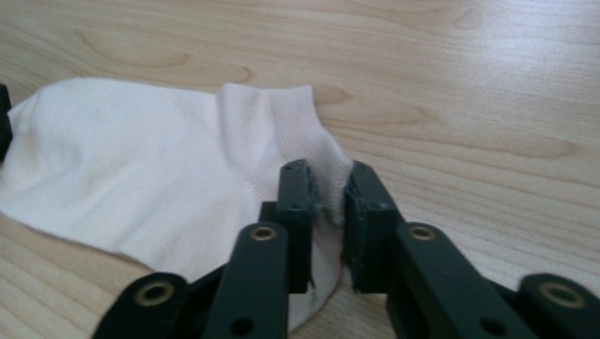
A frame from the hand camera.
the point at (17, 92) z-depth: 18 centimeters
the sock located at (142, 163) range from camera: 12 centimeters
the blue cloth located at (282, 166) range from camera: Not found
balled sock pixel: Balled sock not found
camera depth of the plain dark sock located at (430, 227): No plain dark sock in view
